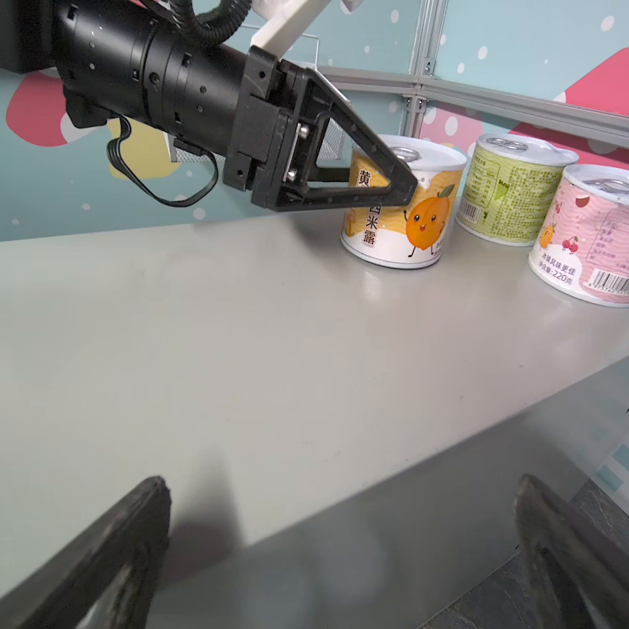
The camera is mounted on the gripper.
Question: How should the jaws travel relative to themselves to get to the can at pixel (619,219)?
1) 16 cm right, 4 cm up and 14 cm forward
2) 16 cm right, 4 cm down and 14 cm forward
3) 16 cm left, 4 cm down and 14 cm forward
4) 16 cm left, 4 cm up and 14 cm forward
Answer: 1

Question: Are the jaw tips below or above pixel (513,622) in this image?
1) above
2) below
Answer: 1

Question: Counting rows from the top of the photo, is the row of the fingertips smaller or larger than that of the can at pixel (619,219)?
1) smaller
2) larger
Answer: 2

